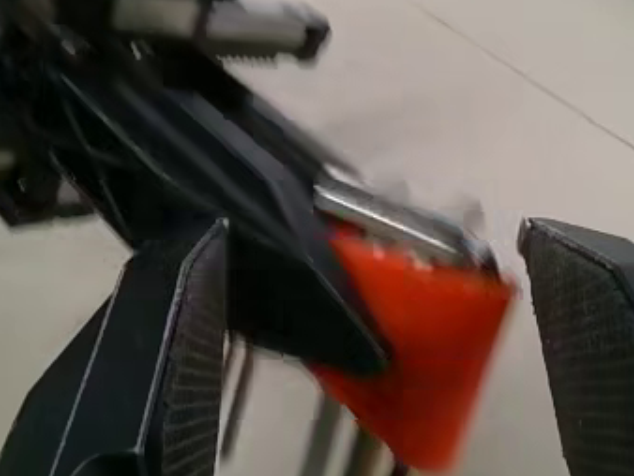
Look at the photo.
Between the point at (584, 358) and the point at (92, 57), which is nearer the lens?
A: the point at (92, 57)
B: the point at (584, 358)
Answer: B
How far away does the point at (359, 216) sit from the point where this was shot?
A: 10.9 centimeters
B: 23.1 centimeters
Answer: A
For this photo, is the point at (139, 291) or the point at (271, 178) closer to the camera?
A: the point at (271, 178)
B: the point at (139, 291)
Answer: B
